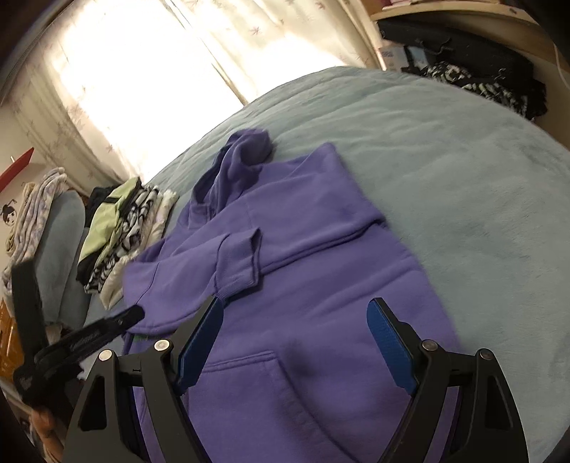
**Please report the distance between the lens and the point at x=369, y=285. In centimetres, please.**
19.0

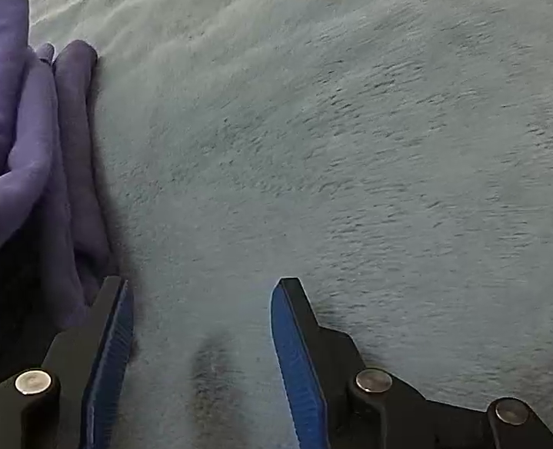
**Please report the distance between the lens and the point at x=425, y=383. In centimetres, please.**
11.3

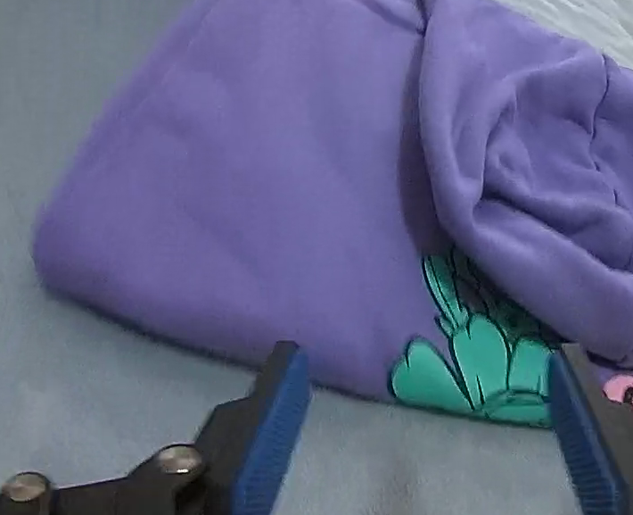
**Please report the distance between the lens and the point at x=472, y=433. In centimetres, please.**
22.6

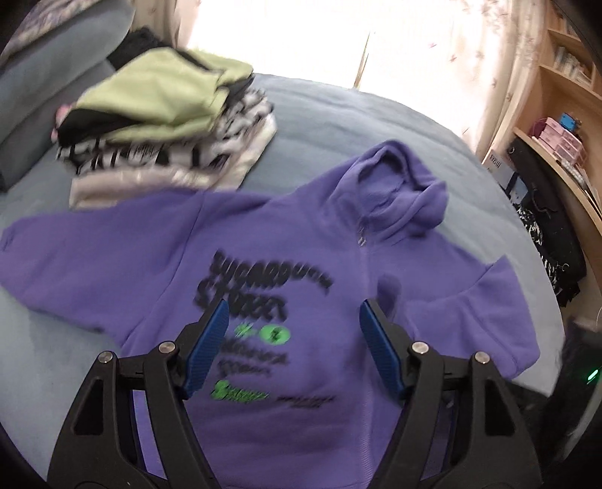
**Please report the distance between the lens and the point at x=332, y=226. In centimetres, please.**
31.1

